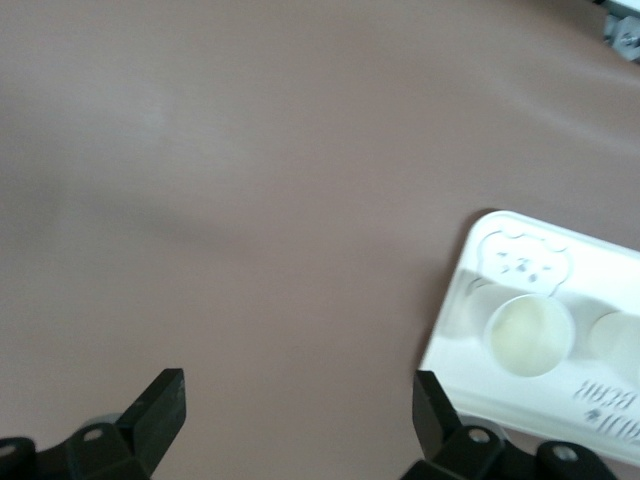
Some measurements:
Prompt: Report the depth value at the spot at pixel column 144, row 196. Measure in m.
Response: About 0.399 m.

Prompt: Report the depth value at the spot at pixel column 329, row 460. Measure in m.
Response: About 0.436 m.

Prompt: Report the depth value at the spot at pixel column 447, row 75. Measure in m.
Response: About 0.385 m.

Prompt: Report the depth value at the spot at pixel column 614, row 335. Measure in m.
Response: About 0.380 m.

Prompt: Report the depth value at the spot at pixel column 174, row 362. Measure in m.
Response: About 0.421 m.

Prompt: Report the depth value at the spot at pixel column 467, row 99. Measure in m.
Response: About 0.388 m.

